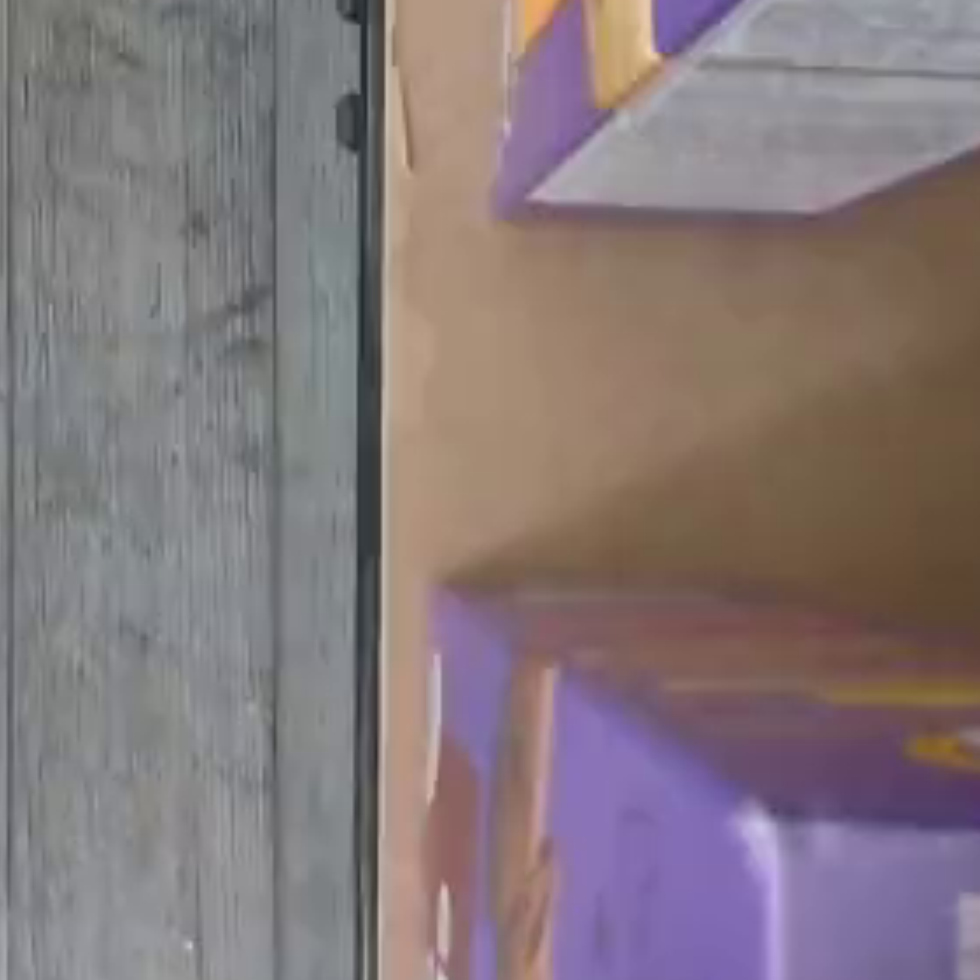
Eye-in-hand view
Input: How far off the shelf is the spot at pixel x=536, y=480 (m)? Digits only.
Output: 0.000
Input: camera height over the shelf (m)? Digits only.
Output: 0.312
